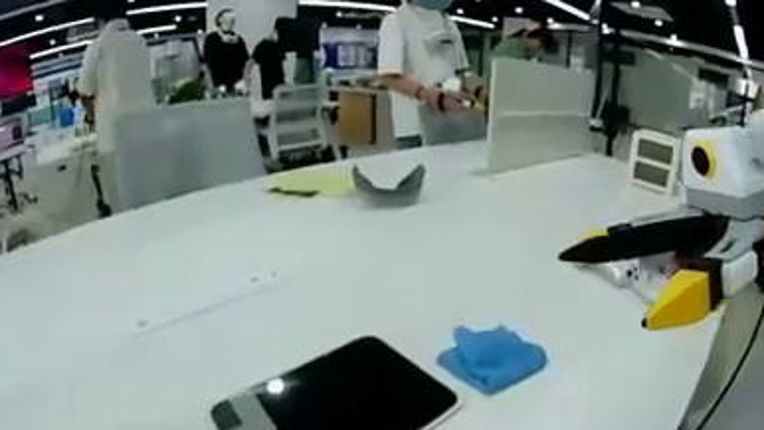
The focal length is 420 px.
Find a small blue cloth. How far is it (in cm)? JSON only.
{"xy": [495, 357], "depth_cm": 48.3}
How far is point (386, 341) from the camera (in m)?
0.537
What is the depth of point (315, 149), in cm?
325.6
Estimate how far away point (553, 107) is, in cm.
136.3
